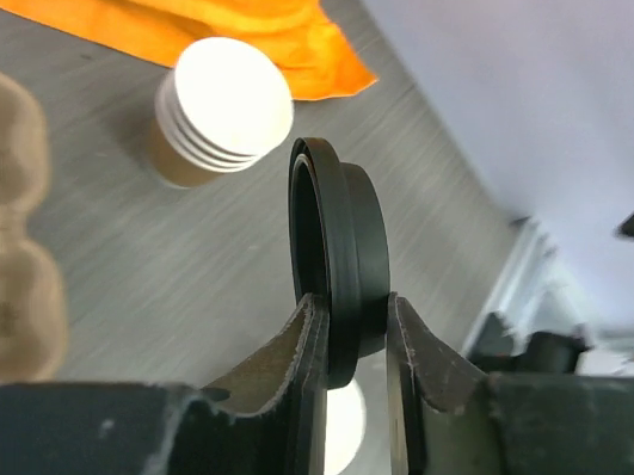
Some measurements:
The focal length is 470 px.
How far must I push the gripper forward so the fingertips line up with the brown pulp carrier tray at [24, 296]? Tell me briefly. 9.7 cm forward.
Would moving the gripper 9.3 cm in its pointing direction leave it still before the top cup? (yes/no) Yes
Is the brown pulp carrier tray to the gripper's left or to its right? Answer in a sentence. Pretty sure it's left.
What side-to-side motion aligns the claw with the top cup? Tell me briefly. Roughly 9.0 cm left for the top cup.
